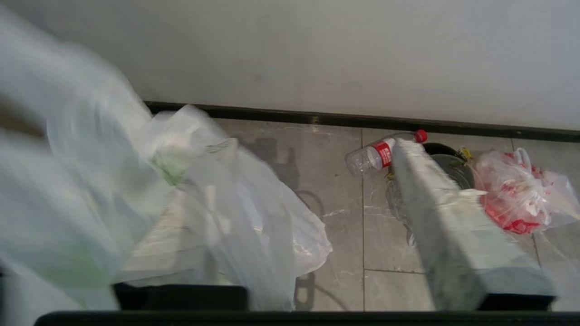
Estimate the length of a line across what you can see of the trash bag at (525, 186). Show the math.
Real span: about 18.6 cm
Endpoints: (517, 149), (536, 230)
Span in pixels = sqrt((536 - 517)^2 + (230 - 149)^2) = 83 px
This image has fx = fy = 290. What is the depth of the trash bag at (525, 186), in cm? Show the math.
Depth = focal length * real span / span in pixels = 290 * 18.6 / 83 = 65.0 cm
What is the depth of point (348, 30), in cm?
49.7
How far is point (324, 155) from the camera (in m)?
0.744
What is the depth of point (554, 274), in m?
0.644
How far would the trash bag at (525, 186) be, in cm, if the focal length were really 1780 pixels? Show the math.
Depth = focal length * real span / span in pixels = 1780 * 18.6 / 83 = 398.9 cm
